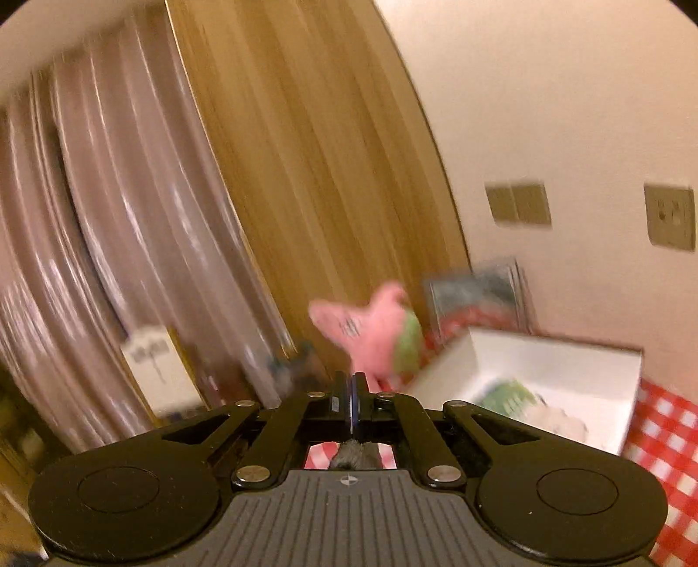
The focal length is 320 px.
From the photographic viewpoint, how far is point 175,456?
0.188 ft

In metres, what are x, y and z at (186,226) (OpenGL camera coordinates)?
(-0.743, 0.346, -1.340)

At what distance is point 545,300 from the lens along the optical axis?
2.000 feet

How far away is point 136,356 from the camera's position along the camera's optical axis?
4.217 feet

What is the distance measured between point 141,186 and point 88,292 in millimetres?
582

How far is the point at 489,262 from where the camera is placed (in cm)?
75.8

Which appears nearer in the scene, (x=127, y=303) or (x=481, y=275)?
(x=481, y=275)

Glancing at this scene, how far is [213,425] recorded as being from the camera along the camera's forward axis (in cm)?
7.9

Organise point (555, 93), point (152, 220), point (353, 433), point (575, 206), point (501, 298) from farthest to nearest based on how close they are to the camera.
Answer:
point (152, 220), point (501, 298), point (575, 206), point (555, 93), point (353, 433)

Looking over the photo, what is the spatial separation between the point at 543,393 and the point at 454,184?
20.90 inches

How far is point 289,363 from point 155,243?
3.651 ft

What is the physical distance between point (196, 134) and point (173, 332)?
2.961 ft

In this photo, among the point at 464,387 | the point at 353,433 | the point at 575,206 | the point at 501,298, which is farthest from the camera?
the point at 501,298

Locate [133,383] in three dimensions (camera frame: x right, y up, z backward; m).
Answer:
(-1.102, -0.418, -1.371)

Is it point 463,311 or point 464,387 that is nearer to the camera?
point 464,387

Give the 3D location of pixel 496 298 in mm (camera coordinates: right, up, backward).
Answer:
(318, 7, -653)

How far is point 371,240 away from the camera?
0.739 metres

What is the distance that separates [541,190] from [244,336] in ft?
4.608

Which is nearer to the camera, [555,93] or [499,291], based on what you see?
[555,93]

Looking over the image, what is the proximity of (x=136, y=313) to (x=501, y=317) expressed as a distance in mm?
1526

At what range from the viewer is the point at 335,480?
0.055 m

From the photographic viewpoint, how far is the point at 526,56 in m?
0.360

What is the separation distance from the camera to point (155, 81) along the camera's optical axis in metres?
1.105
